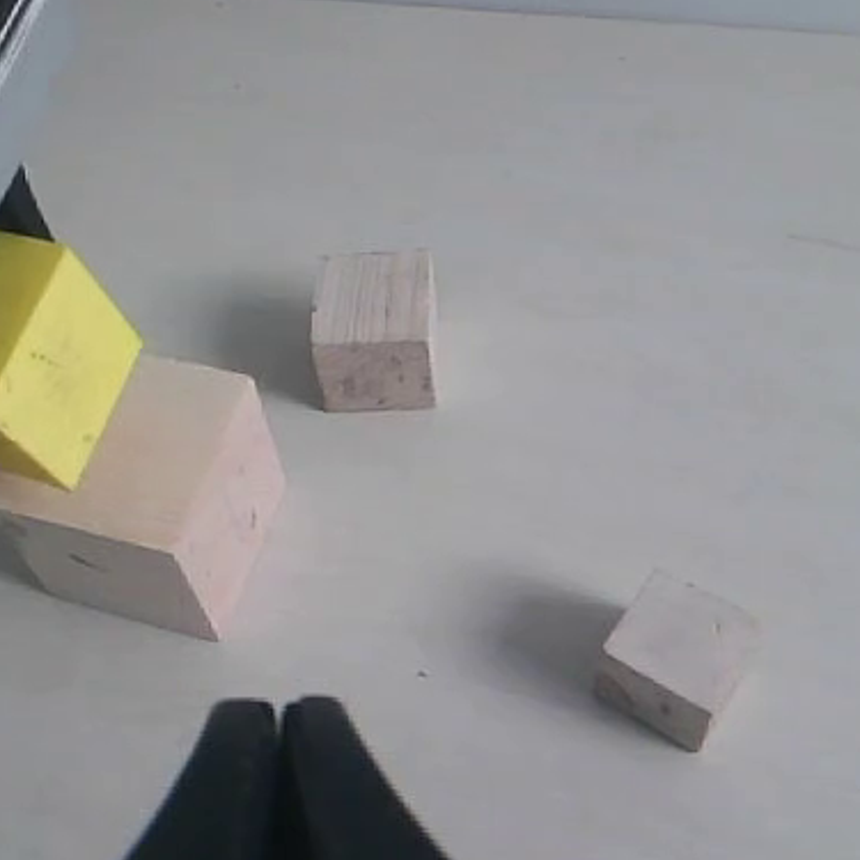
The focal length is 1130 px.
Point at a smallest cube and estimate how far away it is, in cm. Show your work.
Position in the image: (684, 645)
Endpoints: (639, 719), (712, 595)
Size in pixels = √((712 − 639)² + (719 − 595)²) = 144 px
Real size ≈ 5.1 cm
Depth = focal length × real size ÷ size in pixels = 1130 × 5.1 ÷ 144 = 40.0 cm
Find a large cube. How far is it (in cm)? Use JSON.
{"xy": [154, 542], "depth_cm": 39.4}
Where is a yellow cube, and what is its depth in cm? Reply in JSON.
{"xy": [1, 329], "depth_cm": 32.4}
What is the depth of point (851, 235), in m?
0.507
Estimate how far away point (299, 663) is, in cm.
44.5
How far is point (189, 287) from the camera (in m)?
0.566
